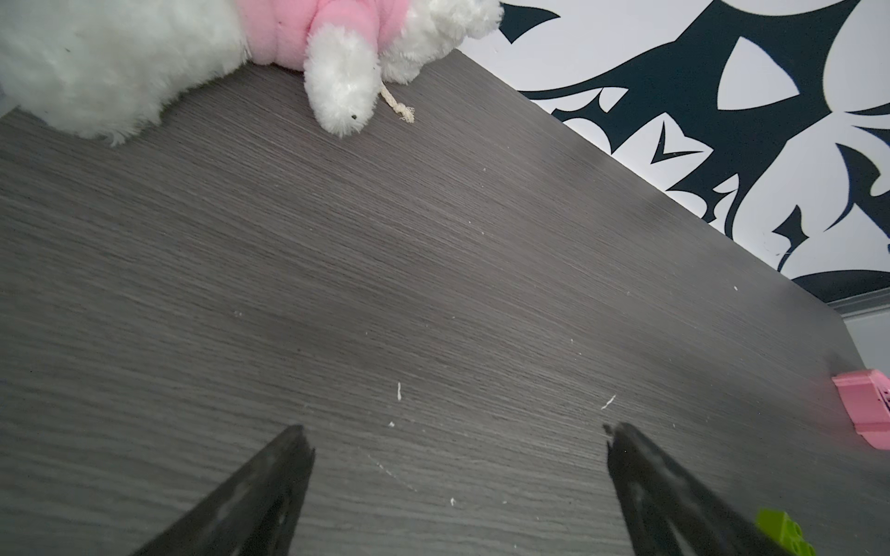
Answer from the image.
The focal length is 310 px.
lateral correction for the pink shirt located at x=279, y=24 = Left
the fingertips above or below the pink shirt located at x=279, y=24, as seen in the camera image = Below
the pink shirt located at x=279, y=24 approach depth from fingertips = 18.0 cm
